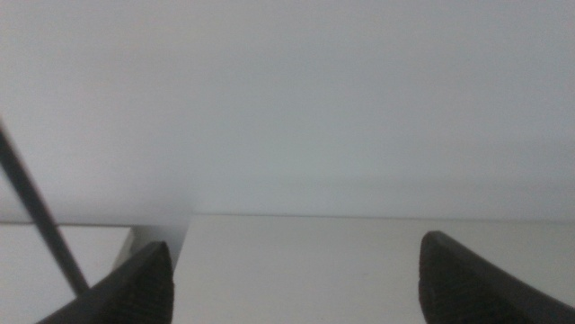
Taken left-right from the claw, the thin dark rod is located 24.8 cm to the left.
